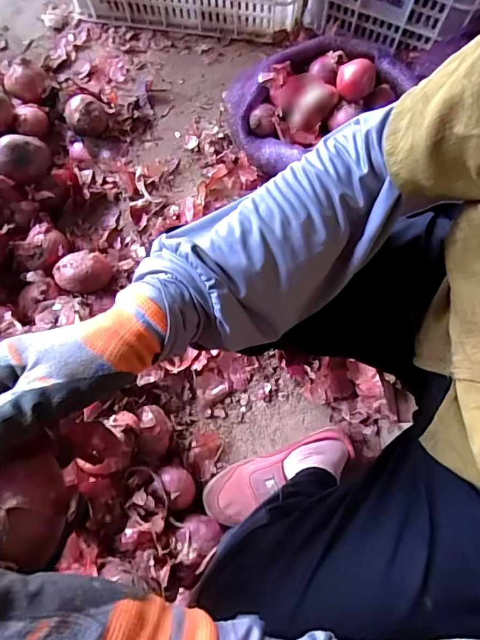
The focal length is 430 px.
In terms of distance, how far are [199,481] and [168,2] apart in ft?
3.179

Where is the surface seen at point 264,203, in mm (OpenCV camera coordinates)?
(18, -88, 310)

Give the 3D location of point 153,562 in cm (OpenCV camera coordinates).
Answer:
(-11.7, 32.0, 63.3)

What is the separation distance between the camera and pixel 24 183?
785mm

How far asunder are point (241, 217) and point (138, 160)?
0.660 m

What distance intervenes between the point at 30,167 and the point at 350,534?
769 millimetres

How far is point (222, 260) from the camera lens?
0.968ft

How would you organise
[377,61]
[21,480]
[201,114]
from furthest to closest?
1. [201,114]
2. [377,61]
3. [21,480]

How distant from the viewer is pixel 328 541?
36.1 cm

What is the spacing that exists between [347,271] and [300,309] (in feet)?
0.156

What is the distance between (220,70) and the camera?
91.7 centimetres

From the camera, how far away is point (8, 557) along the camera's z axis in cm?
23.2

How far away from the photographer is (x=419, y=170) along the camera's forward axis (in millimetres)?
274

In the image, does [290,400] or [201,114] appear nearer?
[290,400]

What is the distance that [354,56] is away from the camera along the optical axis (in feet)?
2.442

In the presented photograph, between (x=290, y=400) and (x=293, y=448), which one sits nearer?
(x=293, y=448)

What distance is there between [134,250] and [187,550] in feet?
1.645

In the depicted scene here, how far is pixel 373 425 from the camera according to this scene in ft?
2.422

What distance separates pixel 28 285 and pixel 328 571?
64.5 centimetres

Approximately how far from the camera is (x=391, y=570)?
35.0 cm

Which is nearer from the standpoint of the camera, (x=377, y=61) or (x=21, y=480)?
(x=21, y=480)

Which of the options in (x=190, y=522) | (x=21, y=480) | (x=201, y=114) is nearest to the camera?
(x=21, y=480)

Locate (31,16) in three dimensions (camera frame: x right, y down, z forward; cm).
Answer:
(-50.1, -73.6, 97.8)
